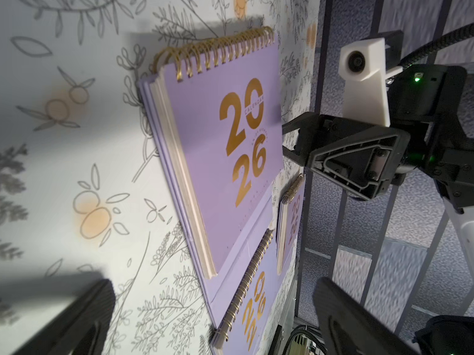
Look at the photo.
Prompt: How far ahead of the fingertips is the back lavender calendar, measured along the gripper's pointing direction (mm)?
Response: about 68 millimeters

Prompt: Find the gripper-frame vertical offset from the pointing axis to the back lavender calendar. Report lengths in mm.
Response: up 61 millimeters

